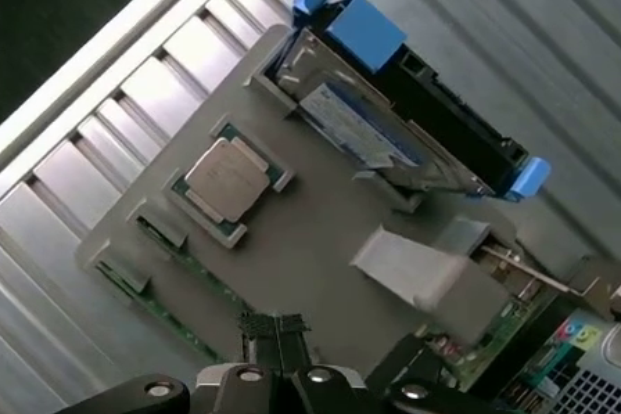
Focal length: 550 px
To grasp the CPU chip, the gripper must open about 0.044 metres.
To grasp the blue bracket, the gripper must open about 0.026 metres.
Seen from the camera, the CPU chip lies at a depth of 0.342 metres.
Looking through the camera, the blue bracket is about 0.211 metres away.
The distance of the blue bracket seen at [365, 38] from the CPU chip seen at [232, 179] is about 0.157 metres.
